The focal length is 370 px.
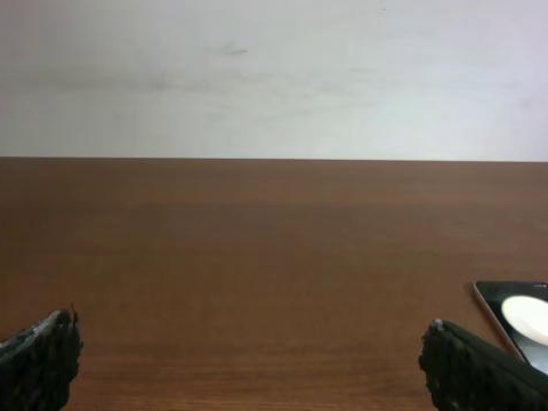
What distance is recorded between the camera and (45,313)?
32.0cm

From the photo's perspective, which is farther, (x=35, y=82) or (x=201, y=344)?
(x=35, y=82)

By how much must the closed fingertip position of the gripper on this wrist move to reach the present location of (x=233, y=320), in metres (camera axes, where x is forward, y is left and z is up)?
(0.226, 0.030, -0.066)

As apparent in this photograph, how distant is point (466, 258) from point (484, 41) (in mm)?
335

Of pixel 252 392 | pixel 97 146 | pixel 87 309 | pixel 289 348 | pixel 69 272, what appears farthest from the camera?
pixel 97 146

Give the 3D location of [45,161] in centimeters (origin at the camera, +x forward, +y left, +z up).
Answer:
(59.9, 38.2, 7.3)

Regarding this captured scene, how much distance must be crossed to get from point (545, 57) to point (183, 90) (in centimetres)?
53.5

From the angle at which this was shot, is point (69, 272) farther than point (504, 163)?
No

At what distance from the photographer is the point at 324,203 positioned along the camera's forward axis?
498 millimetres

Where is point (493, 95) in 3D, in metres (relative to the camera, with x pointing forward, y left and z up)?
(0.576, -0.335, 0.168)

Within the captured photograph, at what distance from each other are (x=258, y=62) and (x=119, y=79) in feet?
0.698

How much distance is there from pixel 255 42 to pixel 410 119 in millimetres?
269

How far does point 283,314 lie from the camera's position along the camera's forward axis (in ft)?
1.080

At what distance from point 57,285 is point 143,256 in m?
0.085

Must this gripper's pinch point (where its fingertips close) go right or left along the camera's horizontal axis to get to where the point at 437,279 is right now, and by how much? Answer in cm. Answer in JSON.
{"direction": "right", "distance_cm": 16.8}

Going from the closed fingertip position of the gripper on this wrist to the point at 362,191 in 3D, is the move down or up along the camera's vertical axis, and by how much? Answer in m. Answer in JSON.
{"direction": "up", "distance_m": 0.054}

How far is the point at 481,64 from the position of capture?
554mm

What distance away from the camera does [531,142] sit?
614mm

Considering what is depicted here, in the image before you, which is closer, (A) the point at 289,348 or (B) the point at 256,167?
(A) the point at 289,348

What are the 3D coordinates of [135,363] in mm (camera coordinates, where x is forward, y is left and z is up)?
(280, 107, -122)

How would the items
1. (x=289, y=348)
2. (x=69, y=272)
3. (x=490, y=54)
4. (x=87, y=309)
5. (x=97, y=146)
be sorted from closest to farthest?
(x=289, y=348)
(x=87, y=309)
(x=69, y=272)
(x=490, y=54)
(x=97, y=146)

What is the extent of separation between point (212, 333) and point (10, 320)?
17.8cm

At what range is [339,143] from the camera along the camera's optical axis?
0.611 meters

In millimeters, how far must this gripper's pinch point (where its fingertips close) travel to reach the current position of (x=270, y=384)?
200

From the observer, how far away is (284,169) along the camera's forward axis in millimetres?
588

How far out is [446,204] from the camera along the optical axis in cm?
50.5

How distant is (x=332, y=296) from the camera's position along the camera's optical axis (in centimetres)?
35.0
